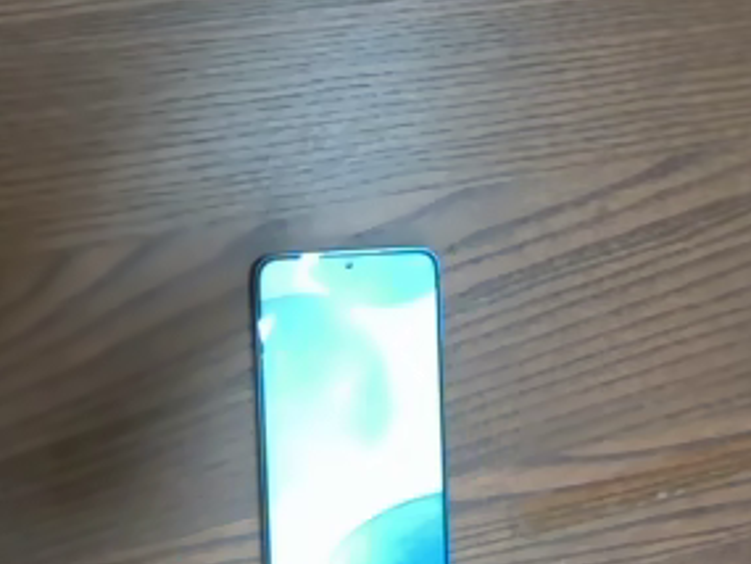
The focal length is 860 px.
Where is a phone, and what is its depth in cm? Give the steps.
Location: (372, 507)
Edge pixels: (260, 459), (444, 455)
Span in the image = sqrt((444 - 260)^2 + (459 - 455)^2) = 184 px
Actual span ≈ 7.5 cm
Distance from the camera = focal length * actual span / span in the image = 860 * 7.5 / 184 = 35.1 cm
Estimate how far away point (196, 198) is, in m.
0.340
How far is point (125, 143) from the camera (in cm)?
33.5
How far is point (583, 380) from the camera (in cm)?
37.2
